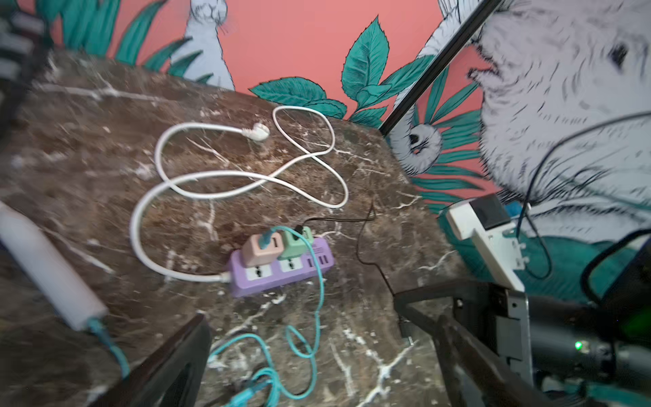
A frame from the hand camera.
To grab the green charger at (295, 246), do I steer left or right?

left

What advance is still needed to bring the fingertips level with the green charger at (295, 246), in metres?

around 0.178 metres

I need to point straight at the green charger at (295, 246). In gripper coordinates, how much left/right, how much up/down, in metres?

left: 0.032 metres, down: 0.102 metres

